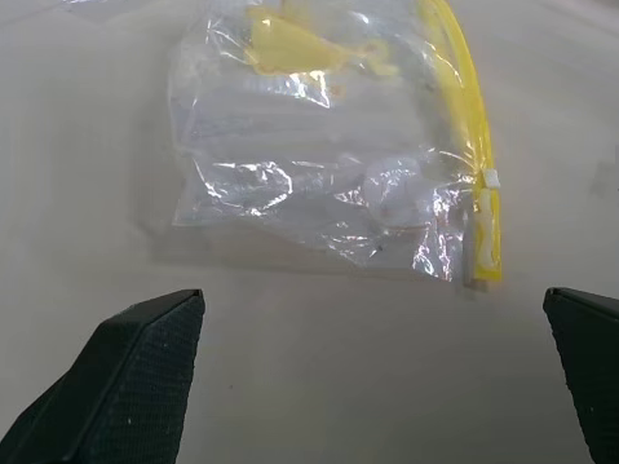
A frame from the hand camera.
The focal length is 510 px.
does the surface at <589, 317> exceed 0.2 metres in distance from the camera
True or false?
False
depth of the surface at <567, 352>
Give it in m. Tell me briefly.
The surface at <567, 352> sits about 0.091 metres away.
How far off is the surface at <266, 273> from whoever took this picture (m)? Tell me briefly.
Roughly 0.190 metres.
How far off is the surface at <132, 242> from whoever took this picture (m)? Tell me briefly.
I'd estimate 0.197 metres.
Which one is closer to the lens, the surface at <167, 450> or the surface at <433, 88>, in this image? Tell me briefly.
Pretty sure it's the surface at <167, 450>.
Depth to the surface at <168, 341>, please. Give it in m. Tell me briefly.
It's roughly 0.081 metres from the lens.
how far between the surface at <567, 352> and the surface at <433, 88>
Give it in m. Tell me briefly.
Straight line: 0.224 metres.
